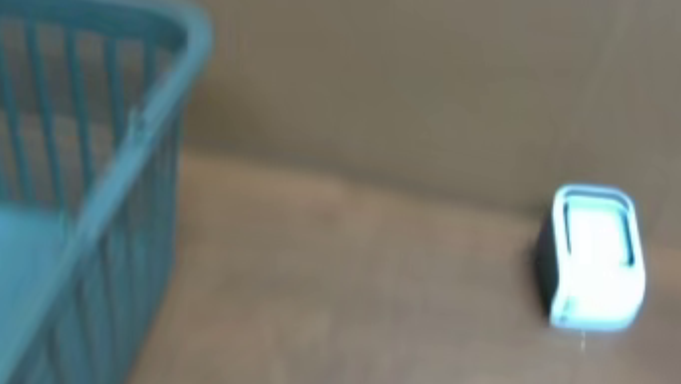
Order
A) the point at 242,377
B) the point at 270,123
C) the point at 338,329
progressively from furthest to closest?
the point at 270,123
the point at 338,329
the point at 242,377

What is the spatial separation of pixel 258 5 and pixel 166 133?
0.31 m

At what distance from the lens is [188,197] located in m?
0.76

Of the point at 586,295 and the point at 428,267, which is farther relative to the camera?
the point at 428,267

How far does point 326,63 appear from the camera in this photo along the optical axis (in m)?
0.74

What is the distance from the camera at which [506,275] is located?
0.72m

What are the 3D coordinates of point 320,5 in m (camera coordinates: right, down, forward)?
(-0.022, -0.195, 0.696)

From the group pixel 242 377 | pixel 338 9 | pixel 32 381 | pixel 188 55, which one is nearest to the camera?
pixel 32 381

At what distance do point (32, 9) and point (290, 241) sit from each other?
13.42 inches

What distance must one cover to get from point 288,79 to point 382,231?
206 millimetres

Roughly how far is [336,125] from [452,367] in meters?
0.32

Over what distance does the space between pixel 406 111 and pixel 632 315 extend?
1.069ft

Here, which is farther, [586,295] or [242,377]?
[586,295]

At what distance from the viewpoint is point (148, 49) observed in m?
0.53

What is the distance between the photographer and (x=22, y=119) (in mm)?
610

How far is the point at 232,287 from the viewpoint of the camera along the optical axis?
66.4cm

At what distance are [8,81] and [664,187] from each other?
698 millimetres

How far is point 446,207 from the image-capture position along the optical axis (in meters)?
0.80

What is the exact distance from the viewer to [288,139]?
2.666 feet

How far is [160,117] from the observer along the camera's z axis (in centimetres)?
41.7

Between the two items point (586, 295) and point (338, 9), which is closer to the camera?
point (586, 295)

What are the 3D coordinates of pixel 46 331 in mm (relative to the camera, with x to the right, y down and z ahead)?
(-149, 70, 320)

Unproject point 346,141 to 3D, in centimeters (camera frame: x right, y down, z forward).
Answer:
(0.7, -6.1, 79.8)
